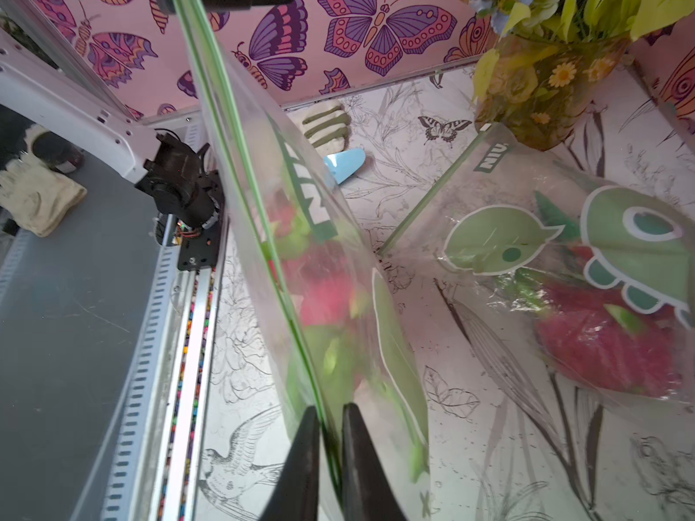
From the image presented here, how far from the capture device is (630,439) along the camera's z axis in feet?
1.052

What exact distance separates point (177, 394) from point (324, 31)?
0.660 m

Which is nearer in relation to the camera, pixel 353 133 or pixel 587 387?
pixel 587 387

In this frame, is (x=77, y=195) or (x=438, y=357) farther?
(x=77, y=195)

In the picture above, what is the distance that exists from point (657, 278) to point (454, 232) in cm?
17.9

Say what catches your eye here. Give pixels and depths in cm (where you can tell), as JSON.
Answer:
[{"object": "bag", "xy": [303, 252]}, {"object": "dragon fruit", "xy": [606, 352], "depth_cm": 28.4}]

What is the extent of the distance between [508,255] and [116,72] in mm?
820

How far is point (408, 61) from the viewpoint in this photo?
25.44 inches

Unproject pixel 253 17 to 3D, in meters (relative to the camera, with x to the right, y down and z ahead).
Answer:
(-0.182, -0.434, 0.542)

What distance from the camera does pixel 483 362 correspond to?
36.8 centimetres

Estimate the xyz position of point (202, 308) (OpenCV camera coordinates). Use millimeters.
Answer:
(-235, 72, 459)

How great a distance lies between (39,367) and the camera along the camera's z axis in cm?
45.7

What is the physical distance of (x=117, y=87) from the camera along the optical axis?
2.061 ft

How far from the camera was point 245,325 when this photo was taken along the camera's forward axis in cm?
43.5

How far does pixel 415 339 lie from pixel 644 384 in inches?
8.14

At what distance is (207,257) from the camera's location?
0.486m

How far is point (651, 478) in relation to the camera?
307mm
